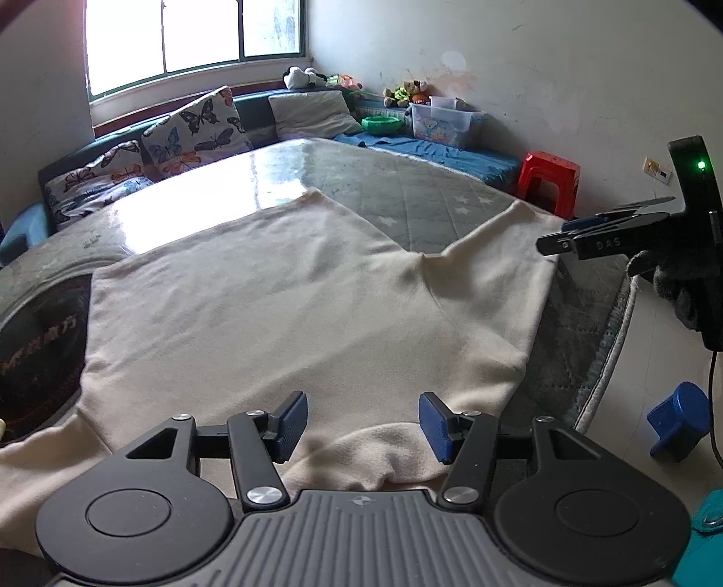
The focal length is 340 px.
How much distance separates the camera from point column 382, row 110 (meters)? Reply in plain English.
Point column 382, row 110 sits about 2.10 meters away.
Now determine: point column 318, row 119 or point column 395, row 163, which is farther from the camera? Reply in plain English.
The more distant is point column 318, row 119.
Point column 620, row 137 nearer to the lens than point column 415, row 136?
yes
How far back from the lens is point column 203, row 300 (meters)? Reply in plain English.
Roughly 0.24 meters.
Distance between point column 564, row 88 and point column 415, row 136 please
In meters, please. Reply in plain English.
It's about 1.03 meters.
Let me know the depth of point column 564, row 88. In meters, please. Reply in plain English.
Close to 1.31 meters.
